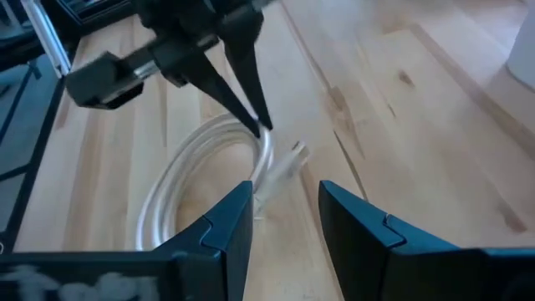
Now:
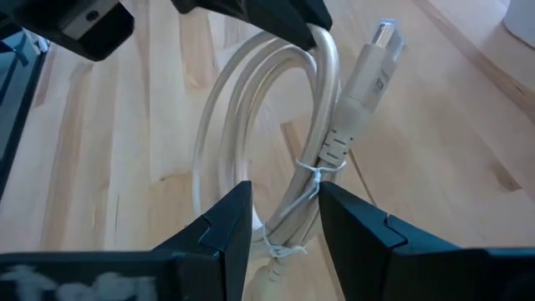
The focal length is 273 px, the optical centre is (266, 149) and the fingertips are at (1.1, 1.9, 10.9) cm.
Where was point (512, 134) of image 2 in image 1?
[516, 174]
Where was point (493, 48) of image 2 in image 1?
[496, 89]
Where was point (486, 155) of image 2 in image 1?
[491, 194]
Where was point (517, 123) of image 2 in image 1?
[520, 164]
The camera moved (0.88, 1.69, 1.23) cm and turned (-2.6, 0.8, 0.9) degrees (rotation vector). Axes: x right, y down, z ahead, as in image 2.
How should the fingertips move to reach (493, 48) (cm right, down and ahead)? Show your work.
Match in image 1: (496, 89)
Lens distortion: small
Corrected for the turn = (496, 89) rotated by (2.6, -0.8, -0.9) degrees = (491, 73)
Disparity in y = 73 - 48 = 25 px
Pixels from centre = 73 - 149 = -76 px
Depth = (focal length × move down - pixels from centre × move ahead) / disparity = (273 × 1.69 - (-76) × 1.23) / 25 = (461.37 - (-93.48)) / 25 = 554.85 / 25 = 22.2 cm
Right of the camera ≈ 18.8 cm
Down from the camera ≈ -8.3 cm
Offset = (right, down, depth) - fingertips = (18.8, -8.3, 22.2) - (1.1, 1.9, 10.9) = (17.7, -10.2, 11.3) cm
Would closing now pinch that exact spot? no
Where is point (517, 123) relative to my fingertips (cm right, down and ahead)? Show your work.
Match in image 1: (520, 164)
Lens distortion: small
Corrected for the turn = (520, 164) rotated by (2.6, -0.8, -0.9) degrees = (513, 148)
Disparity in y = 148 - 123 = 25 px
Pixels from centre = 148 - 149 = -1 px
Depth = (focal length × move down - pixels from centre × move ahead) / disparity = (273 × 1.69 - (-1) × 1.23) / 25 = (461.37 - (-1.23)) / 25 = 462.6 / 25 = 18.5 cm
Right of the camera ≈ 17.2 cm
Down from the camera ≈ -1.8 cm
Offset = (right, down, depth) - fingertips = (17.2, -1.8, 18.5) - (1.1, 1.9, 10.9) = (16.1, -3.7, 7.6) cm
Would closing now pinch that exact spot? no
